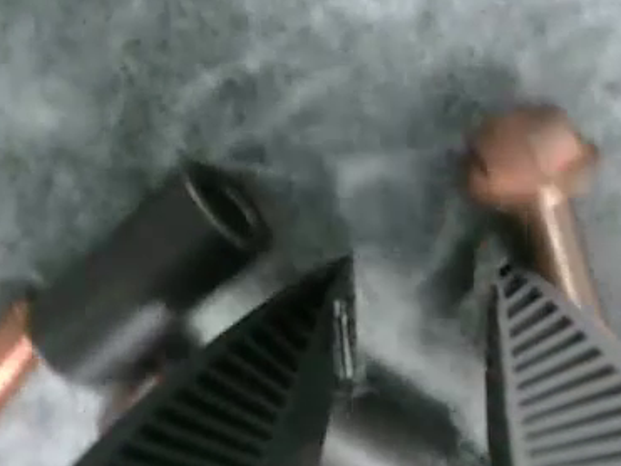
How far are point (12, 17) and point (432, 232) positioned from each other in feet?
0.224

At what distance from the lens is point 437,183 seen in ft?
0.374

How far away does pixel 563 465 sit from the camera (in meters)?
0.081

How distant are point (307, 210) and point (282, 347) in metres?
0.021

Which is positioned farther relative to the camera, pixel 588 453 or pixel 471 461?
pixel 471 461

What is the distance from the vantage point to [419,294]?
0.120 meters

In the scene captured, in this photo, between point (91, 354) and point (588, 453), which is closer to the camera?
point (588, 453)

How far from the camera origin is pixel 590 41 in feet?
0.348

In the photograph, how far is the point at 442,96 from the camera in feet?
0.360

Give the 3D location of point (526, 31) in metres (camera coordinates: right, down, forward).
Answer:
(0.031, -0.029, 0.106)

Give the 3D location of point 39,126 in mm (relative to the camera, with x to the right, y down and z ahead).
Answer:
(-39, -16, 114)

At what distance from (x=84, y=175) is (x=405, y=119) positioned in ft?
0.159

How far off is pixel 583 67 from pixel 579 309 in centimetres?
3.5

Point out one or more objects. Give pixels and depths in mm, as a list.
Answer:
- copper bolt (531, 160): 106 mm
- black sleeve (148, 262): 106 mm

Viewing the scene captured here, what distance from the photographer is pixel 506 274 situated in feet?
0.387

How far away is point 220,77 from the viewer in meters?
0.110

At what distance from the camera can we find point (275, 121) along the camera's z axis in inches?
4.41
